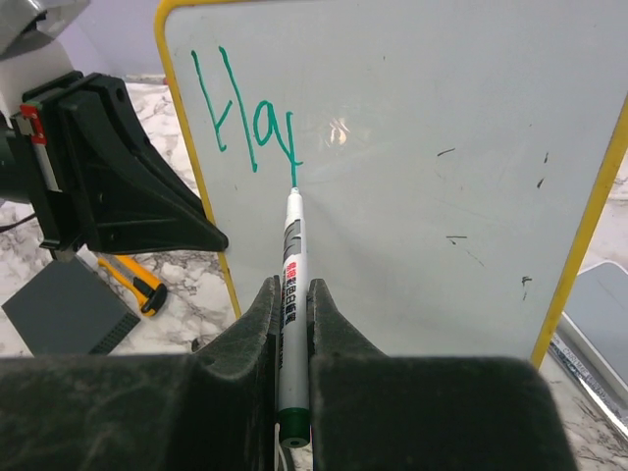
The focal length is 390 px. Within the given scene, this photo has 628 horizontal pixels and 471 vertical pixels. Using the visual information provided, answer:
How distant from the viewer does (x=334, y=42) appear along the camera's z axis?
16.6cm

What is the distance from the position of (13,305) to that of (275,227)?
413 millimetres

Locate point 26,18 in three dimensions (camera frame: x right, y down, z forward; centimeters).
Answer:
(-12.4, -9.4, 16.3)

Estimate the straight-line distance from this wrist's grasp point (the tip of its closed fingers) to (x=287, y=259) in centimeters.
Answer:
1.4

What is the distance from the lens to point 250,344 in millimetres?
87

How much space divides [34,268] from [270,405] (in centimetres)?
57.2

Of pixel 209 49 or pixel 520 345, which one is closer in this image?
pixel 209 49

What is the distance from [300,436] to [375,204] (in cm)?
14.0

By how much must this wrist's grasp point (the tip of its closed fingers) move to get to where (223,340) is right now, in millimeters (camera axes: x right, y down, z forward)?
(-16, 4, -59)

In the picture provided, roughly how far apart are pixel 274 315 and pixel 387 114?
113 millimetres

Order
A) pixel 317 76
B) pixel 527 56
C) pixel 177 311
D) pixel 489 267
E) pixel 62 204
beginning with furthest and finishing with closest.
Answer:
pixel 177 311, pixel 62 204, pixel 489 267, pixel 317 76, pixel 527 56

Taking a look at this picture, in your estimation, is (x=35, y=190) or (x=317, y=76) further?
(x=35, y=190)

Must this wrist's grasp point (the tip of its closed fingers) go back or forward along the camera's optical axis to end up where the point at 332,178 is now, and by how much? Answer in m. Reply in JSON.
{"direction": "forward", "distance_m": 0.057}

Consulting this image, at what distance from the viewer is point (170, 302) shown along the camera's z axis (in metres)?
0.44

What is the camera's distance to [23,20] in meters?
0.16

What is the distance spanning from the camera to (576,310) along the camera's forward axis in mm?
318

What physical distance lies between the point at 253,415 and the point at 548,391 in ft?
0.16

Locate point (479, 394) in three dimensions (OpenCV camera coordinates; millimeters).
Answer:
(14, 13, 33)

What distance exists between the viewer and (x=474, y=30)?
5.79 inches

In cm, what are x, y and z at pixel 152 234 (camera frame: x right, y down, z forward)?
(-10.7, -0.3, 24.9)

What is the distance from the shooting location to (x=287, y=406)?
0.301 feet

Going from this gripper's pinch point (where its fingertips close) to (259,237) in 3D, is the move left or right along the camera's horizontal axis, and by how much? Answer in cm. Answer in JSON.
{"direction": "left", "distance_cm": 3.1}

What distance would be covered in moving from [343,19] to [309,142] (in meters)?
0.06

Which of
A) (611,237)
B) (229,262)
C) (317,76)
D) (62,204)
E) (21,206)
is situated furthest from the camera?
(21,206)

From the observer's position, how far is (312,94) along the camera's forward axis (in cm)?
18.3

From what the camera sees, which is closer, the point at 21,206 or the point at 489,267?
the point at 489,267

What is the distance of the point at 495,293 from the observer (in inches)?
8.25
